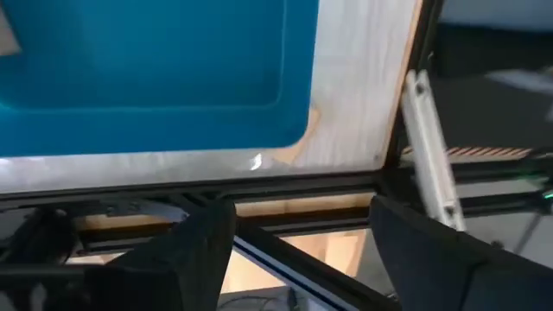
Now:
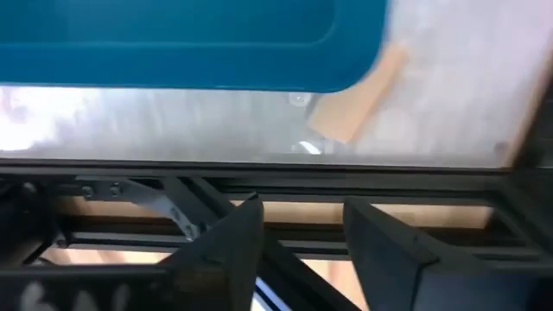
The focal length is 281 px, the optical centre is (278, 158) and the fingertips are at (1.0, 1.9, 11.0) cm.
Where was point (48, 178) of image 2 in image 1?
[78, 203]
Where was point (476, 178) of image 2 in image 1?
[365, 177]
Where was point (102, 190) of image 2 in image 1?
[122, 208]
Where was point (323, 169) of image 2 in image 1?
[276, 179]
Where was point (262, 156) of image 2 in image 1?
[235, 174]
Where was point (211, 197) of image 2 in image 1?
[206, 204]
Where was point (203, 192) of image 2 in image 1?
[200, 202]
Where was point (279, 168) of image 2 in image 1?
[247, 180]
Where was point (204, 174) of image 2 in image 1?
[199, 190]
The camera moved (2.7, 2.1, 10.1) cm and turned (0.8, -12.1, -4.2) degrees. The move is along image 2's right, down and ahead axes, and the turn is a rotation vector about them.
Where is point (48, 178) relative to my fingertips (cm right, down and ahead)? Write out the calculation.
Match in image 1: (78, 203)
Lens distortion: small
Corrected for the turn = (78, 203) rotated by (-0.8, 12.1, 4.2) degrees = (154, 191)
Shift in x = 154 - 48 = 106 px
Pixels from centre = 154 - 278 = -124 px
Depth = (focal length × move right - pixels from centre × move ahead) / shift = (281 × 2.7 - (-124) × 10.1) / 106 = (758.7 - (-1252.4)) / 106 = 2011.1 / 106 = 19.0 cm
Right of the camera ≈ -15.8 cm
Down from the camera ≈ 1.4 cm
From the fingertips = (right, down, depth) - fingertips = (-15.8, 1.4, 19.0) - (1.0, 1.9, 11.0) = (-16.8, -0.5, 8.0) cm
Between the fingers? no
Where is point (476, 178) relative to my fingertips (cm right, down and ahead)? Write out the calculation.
Match in image 1: (365, 177)
Lens distortion: too large to triangulate
Estimated depth ≈ 17.6 cm
Right of the camera = (x - centre x) × depth / focal length = (476 - 278) × 17.6 / 281 = 12.4 cm
Down from the camera = (y - centre y) × depth / focal length = (178 - 158) × 17.6 / 281 = 1.3 cm
From the fingertips = (right, down, depth) - fingertips = (12.4, 1.3, 17.6) - (1.0, 1.9, 11.0) = (11.4, -0.6, 6.6) cm
Between the fingers? no
